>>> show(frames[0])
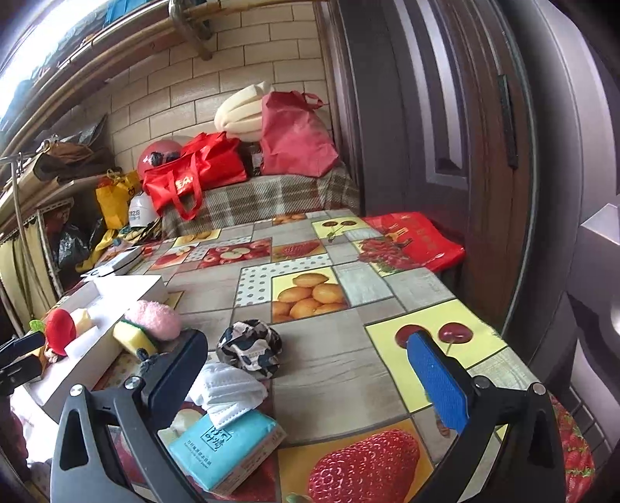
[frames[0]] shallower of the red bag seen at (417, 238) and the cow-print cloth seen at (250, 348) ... cow-print cloth
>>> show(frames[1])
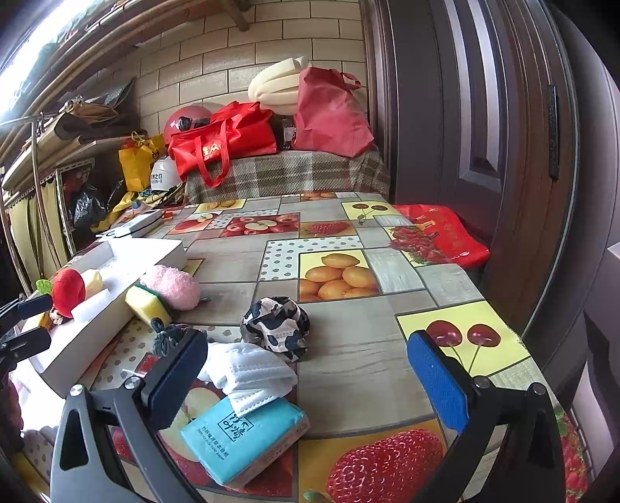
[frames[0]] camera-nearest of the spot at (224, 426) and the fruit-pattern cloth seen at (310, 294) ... spot at (224, 426)
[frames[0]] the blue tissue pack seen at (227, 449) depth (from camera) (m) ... 0.11
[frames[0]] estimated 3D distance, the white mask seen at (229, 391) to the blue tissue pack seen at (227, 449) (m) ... 0.04
